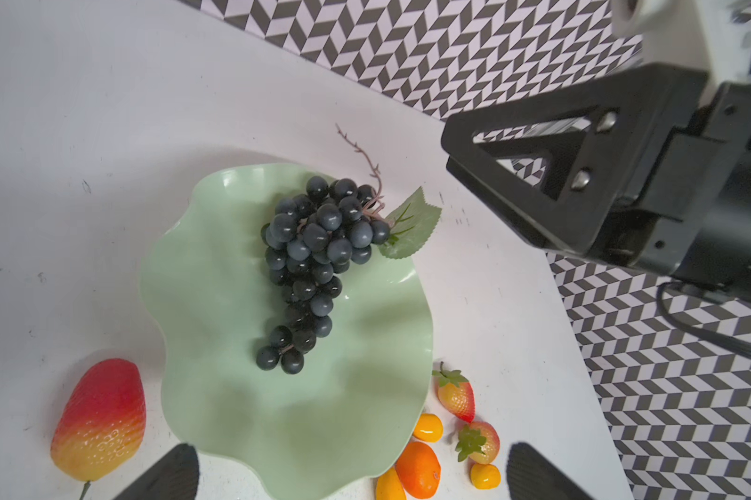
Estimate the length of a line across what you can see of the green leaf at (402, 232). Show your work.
Actual size ≈ 5.1 cm
Endpoints: (380, 252), (433, 206)
Size in the image = sqrt((433 - 380)^2 + (252 - 206)^2) = 70 px
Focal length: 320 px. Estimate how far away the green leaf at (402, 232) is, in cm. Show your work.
Distance = focal length * actual size / size in the image = 320 * 5.1 / 70 = 23.3 cm
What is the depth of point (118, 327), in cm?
20.1
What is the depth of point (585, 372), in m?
0.56
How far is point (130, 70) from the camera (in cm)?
26.4
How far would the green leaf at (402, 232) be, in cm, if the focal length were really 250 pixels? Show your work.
Distance = focal length * actual size / size in the image = 250 * 5.1 / 70 = 18.2 cm
